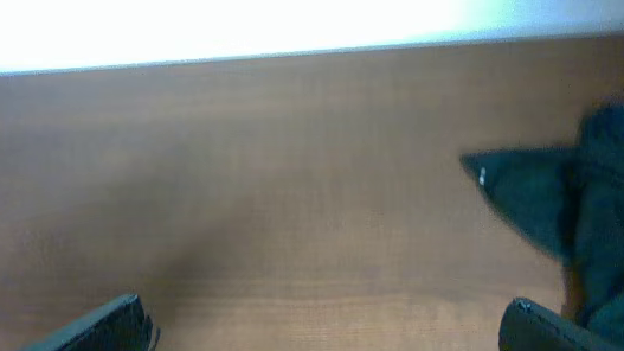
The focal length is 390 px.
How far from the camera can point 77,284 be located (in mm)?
405

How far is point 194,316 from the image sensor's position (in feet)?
1.22

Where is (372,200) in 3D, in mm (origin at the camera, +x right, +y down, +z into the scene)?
(70, 29, 439)

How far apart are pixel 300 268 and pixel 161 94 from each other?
36.8 centimetres

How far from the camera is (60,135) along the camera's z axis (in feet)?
1.81

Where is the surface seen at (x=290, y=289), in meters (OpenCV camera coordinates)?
(-0.021, 0.113, 0.381)

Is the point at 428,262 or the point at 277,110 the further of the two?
the point at 277,110

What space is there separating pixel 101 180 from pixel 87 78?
0.788ft

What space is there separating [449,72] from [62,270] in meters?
0.56

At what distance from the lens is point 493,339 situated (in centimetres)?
33.5

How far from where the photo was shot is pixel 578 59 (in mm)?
569

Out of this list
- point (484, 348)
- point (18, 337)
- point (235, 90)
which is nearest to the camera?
point (484, 348)

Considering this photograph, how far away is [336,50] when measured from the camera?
24.73 inches

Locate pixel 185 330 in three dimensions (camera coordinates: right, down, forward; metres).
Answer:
(-0.119, 0.146, 0.364)

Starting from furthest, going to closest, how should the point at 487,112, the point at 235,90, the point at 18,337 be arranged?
the point at 235,90, the point at 487,112, the point at 18,337

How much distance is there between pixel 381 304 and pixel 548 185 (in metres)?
0.23

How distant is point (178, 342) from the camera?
359 mm

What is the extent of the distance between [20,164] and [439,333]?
1.839ft

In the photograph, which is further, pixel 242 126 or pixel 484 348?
pixel 242 126

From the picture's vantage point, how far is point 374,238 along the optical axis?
1.339 feet

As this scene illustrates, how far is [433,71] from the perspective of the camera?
1.894 ft

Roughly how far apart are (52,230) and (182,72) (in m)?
0.30

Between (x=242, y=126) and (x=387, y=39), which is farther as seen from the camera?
(x=387, y=39)
